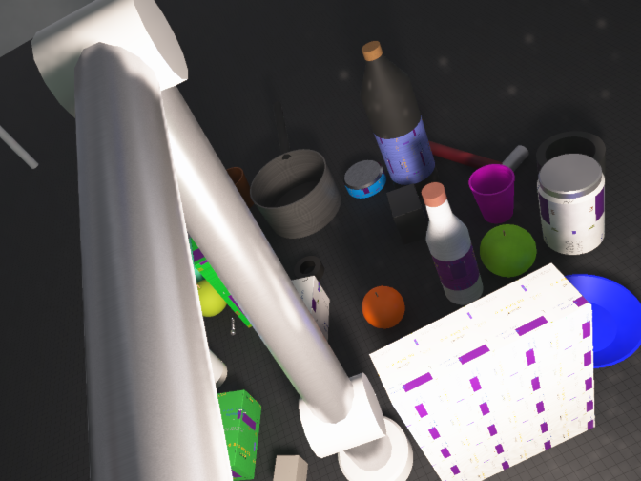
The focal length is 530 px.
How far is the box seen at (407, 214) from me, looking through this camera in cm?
Maybe 91.2 cm.
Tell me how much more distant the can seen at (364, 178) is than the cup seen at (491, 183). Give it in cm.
by 14.9 cm
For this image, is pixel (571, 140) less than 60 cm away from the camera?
No.
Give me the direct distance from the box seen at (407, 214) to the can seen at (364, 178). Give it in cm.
I get 18.8 cm.
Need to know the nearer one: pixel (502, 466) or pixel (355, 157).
Going with pixel (502, 466).
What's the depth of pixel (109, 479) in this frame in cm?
19.9 cm from the camera.
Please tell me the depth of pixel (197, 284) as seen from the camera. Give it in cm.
That's 98.8 cm.
